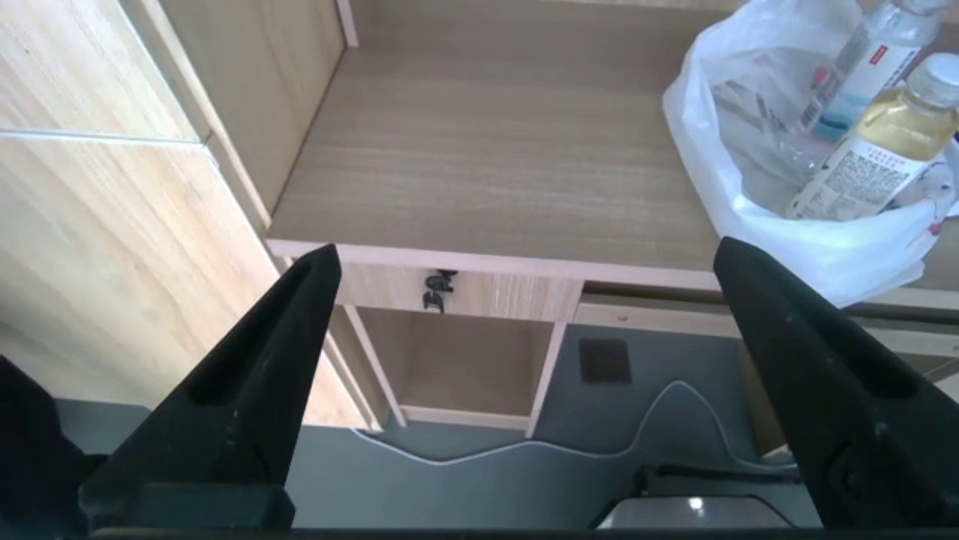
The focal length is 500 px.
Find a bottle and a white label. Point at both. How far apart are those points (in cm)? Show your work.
Bottle: pixel (901, 135), depth: about 35.0 cm
White label: pixel (863, 173), depth: about 37.9 cm
Offset across the image: about 2.1 cm
Depth offset = 37.9 - 35.0 = 2.9 cm
Straight-line distance = sqrt(offset across the image^2 + depth offset^2) = sqrt(2.1^2 + 2.9^2) = 3.6 cm
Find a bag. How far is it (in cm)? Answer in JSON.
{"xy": [757, 57], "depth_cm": 53.0}
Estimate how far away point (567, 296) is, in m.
0.514
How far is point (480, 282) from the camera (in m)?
0.499
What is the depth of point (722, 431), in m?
1.016
